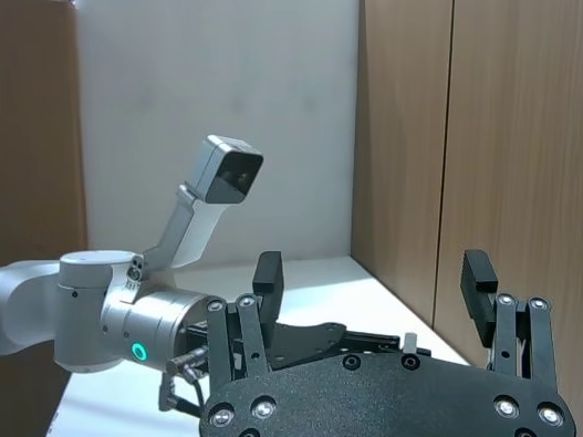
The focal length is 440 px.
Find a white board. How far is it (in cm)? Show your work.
Location: (218, 22)
Endpoints: (81, 84), (355, 84)
Span in the image = 355 - 81 = 274 px
True span ≈ 51.9 cm
Depth = focal length × true span / span in the image = 440 × 51.9 / 274 = 83.3 cm
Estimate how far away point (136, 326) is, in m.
0.30
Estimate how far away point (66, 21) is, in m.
0.73
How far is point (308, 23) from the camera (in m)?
0.88
